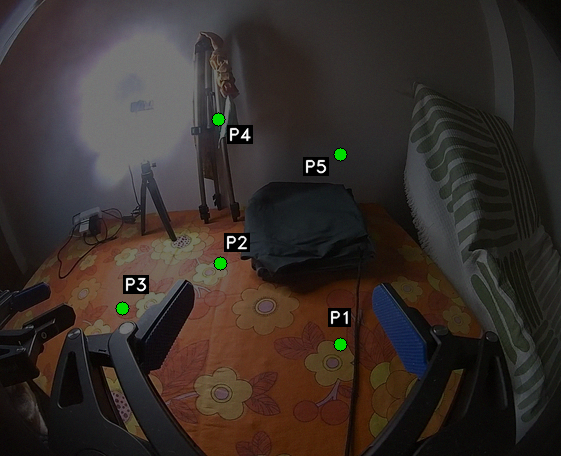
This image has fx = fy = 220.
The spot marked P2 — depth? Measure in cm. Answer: 39.9 centimeters
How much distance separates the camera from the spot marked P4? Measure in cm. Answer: 43.2 centimeters
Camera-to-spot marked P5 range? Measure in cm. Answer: 63.4 centimeters
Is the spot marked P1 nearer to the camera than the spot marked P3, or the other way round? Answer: The spot marked P1
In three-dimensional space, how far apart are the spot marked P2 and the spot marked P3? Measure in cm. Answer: 21.3 centimeters
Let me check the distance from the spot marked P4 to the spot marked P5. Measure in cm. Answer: 38.4 centimeters
